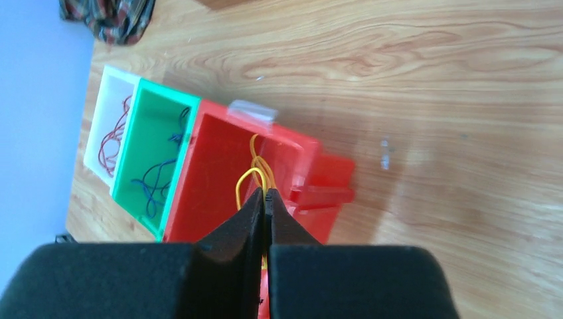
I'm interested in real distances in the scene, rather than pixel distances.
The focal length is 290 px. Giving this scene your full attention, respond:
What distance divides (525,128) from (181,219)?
0.248 meters

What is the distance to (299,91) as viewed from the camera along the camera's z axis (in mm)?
269

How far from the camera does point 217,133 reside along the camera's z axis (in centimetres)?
23.9

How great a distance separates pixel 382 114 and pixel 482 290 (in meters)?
0.128

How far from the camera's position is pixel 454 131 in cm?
18.5

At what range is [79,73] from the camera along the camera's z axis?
0.684 meters

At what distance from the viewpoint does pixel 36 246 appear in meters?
0.691

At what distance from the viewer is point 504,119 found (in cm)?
16.9

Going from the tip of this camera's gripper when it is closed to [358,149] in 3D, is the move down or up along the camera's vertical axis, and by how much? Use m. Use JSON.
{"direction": "up", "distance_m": 0.026}

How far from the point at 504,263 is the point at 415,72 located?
0.132 metres

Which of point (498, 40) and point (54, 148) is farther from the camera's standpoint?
point (54, 148)

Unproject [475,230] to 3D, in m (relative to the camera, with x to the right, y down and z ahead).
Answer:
(0.120, 0.045, 0.172)

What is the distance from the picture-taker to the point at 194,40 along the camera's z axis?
0.392 metres

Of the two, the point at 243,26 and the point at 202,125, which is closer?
the point at 202,125

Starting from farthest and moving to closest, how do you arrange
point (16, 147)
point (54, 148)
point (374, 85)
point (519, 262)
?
point (54, 148), point (16, 147), point (374, 85), point (519, 262)

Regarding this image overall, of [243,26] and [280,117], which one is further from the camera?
[243,26]

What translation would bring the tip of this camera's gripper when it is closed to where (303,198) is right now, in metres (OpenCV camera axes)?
(0.020, 0.003, 0.013)

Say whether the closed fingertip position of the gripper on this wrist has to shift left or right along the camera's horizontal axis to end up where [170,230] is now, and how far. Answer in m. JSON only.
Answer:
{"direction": "left", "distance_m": 0.085}

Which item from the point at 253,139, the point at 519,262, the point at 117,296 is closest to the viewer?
the point at 117,296

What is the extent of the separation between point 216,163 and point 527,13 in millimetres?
235

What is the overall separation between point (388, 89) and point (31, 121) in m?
0.771

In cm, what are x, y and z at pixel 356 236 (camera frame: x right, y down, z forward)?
(6.0, 6.1, 22.0)

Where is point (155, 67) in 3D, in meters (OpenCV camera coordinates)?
(-0.200, -0.146, 0.459)

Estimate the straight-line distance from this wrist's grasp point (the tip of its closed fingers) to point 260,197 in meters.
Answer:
0.022

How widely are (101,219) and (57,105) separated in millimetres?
327

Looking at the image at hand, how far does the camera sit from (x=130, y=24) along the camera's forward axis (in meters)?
0.492

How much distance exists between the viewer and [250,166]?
0.914 ft
